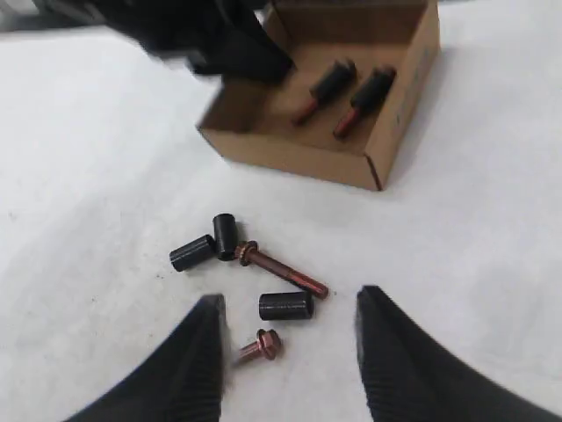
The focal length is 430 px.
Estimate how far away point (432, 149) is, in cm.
31.9
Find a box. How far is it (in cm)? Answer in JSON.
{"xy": [247, 125], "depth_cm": 39.4}
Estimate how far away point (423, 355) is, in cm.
8.2
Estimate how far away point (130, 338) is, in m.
0.325
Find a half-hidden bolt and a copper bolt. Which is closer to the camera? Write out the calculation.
Half-hidden bolt: at (248, 254), depth ≈ 31.5 cm
Copper bolt: at (268, 345), depth ≈ 27.1 cm
Depths: 27.1 < 31.5
Closer to the camera: copper bolt
